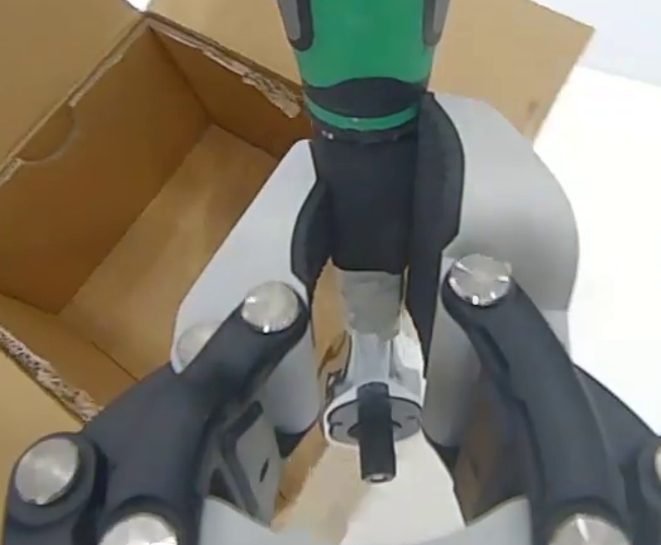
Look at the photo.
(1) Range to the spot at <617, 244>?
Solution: Roughly 19.1 in
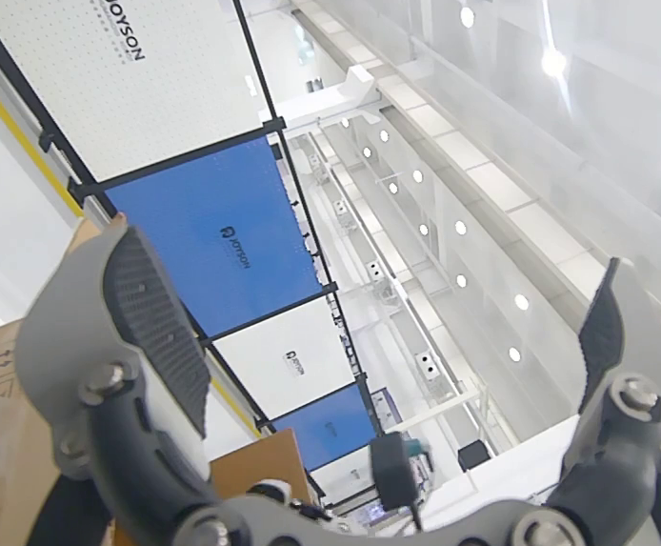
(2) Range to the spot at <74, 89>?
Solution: Roughly 88.2 in
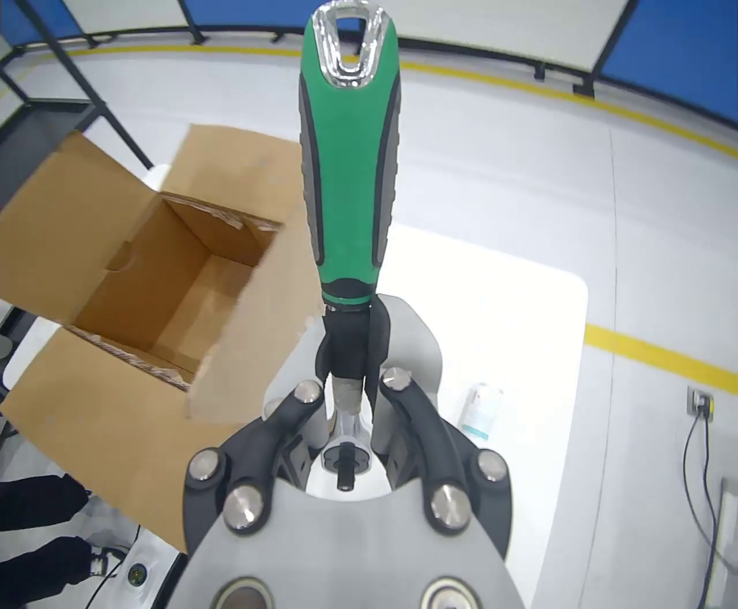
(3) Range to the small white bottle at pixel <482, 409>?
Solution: Roughly 15.2 in
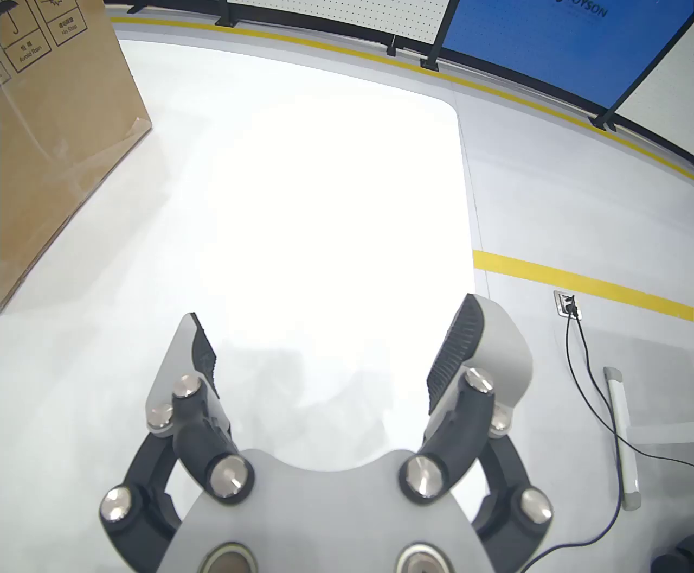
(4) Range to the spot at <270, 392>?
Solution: Roughly 7.1 in
